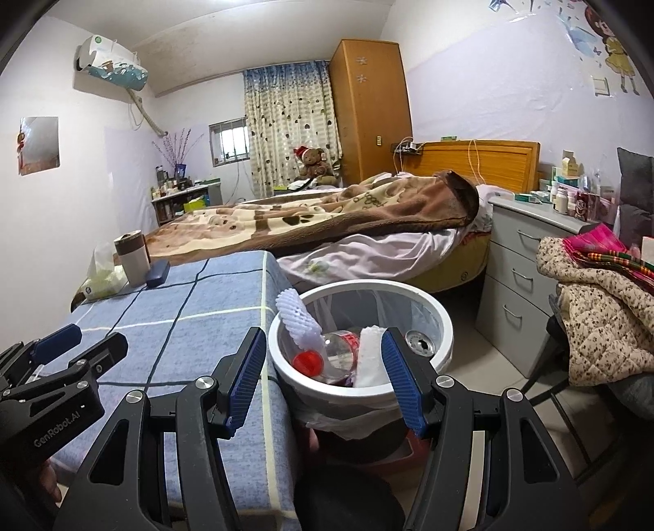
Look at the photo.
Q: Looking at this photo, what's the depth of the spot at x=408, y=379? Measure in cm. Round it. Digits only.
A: 8
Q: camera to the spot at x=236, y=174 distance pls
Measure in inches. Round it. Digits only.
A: 104
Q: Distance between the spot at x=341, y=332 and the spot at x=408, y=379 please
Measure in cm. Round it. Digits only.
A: 24
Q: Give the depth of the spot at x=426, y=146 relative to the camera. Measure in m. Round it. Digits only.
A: 1.65
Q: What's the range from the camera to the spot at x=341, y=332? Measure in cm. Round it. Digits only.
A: 31
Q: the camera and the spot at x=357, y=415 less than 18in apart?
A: yes
